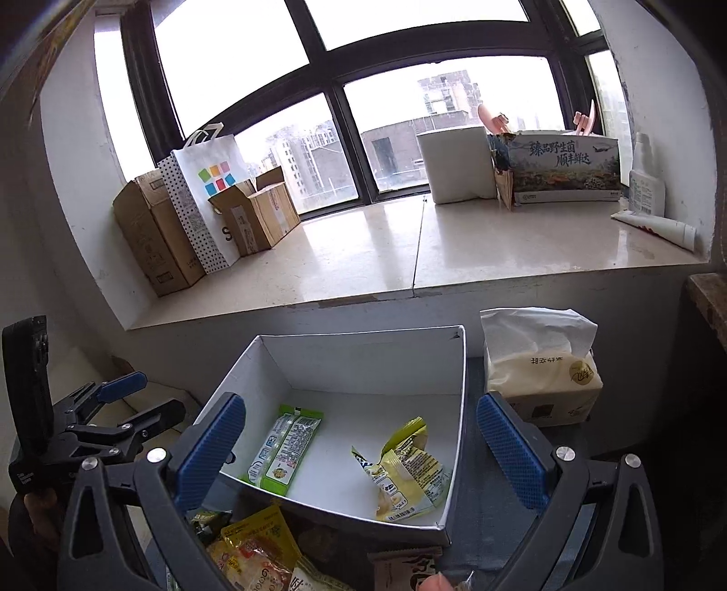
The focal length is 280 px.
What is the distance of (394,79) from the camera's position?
59.9cm

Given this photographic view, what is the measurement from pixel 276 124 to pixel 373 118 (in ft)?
1.07

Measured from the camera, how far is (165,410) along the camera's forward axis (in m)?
0.15

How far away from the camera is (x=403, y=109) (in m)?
0.66

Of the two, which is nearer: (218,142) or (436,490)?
(436,490)

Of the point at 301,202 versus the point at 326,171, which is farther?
the point at 301,202

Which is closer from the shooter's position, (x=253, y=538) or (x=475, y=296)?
(x=253, y=538)

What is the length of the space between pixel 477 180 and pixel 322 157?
0.51m

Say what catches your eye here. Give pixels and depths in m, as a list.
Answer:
- yellow-green snack bag [404,472]: 0.238 m
- green snack packet [284,448]: 0.337 m
- white open box [364,364]: 0.352 m
- tissue pack [540,378]: 0.236 m

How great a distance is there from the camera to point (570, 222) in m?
0.38

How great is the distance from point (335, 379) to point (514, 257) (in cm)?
30.6

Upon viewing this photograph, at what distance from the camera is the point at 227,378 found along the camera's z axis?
0.33m

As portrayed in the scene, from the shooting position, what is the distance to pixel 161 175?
60.7 centimetres

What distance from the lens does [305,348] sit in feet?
1.22

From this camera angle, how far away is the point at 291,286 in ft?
1.57

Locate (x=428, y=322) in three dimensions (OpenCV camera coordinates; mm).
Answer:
(95, 10, 373)

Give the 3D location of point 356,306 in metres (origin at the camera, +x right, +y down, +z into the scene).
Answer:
(-0.002, -0.012, 0.388)

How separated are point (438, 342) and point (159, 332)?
2.230 feet
